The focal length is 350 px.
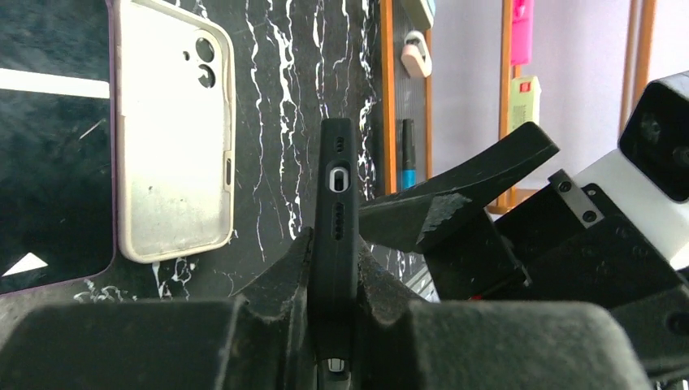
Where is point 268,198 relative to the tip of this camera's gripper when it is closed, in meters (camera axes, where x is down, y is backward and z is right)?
(-0.017, -0.152, -0.057)

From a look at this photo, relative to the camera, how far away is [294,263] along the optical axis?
10.5 cm

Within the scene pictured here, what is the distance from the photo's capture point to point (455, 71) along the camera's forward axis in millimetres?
638

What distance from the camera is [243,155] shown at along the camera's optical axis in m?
0.274

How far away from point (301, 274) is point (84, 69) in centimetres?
16.2

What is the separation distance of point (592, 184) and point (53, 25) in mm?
268

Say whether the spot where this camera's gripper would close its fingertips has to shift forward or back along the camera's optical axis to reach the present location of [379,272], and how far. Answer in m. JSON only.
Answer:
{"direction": "back", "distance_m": 0.050}

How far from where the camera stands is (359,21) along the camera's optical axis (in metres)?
0.421

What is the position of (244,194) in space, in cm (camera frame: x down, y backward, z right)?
(-0.3, -27.6, -7.4)

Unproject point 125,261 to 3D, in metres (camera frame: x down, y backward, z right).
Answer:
(0.036, -0.200, -0.122)

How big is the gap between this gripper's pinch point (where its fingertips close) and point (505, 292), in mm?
97

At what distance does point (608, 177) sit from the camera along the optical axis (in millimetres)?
169

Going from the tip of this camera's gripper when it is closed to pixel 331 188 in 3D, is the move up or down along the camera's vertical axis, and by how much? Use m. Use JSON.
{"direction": "up", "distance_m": 0.021}

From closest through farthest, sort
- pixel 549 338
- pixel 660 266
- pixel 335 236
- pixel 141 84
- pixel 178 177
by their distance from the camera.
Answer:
1. pixel 549 338
2. pixel 335 236
3. pixel 660 266
4. pixel 141 84
5. pixel 178 177

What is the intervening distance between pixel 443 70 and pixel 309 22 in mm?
387

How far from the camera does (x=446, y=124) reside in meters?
0.658

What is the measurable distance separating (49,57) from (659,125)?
0.892 ft

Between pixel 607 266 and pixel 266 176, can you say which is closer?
pixel 607 266

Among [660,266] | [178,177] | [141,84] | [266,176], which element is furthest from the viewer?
[266,176]

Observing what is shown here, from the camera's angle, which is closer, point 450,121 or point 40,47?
point 40,47

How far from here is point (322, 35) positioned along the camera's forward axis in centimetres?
35.7

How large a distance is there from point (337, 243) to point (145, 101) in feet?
0.553

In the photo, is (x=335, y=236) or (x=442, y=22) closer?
(x=335, y=236)

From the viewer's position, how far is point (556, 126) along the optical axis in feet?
1.879

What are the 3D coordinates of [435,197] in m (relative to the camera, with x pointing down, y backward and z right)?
(0.000, -0.182, 0.051)

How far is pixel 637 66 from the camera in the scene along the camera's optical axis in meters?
0.387
